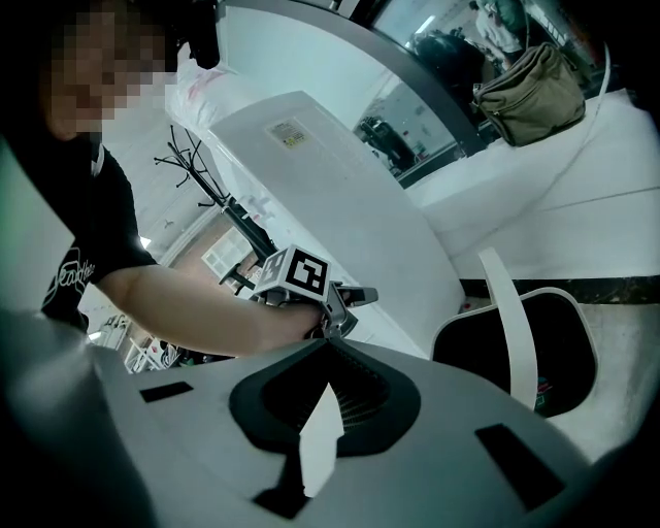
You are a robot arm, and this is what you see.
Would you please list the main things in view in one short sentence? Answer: In view are a person's arm, a cube with a printed marker, a large white panel, a coat rack, an olive-green bag, a mirror and a bin-like container.
Which sits further from the lens, pixel (366, 199) or pixel (456, 278)? Answer: pixel (456, 278)
When you look at this photo, can you tell me which of the two, pixel (272, 142) or pixel (406, 315), is positioned farther away from the camera that took it? Answer: pixel (406, 315)
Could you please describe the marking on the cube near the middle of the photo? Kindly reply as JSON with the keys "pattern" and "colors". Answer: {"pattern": "square blocky fiducial-style marker", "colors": ["black", "white"]}
what's the real distance the point @ (331, 196) to pixel (366, 199) Answer: 3.2 inches
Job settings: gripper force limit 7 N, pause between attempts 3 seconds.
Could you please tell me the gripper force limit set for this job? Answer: 7 N
Out of pixel (337, 326) and the point @ (331, 196), which is closer in? Answer: pixel (337, 326)
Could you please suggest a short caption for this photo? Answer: Wrist camera view of an indoor workspace
